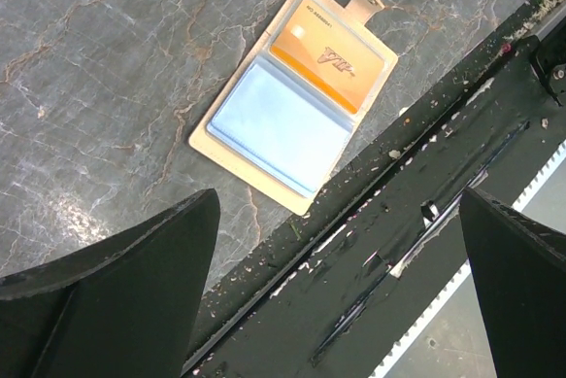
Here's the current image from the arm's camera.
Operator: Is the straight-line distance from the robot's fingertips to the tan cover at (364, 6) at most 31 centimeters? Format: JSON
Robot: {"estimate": true}
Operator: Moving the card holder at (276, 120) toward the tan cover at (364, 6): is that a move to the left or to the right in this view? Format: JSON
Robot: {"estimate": "right"}
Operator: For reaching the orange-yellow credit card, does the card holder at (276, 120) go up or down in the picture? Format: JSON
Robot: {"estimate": "up"}
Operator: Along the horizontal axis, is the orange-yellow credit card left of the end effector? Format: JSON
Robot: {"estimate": true}
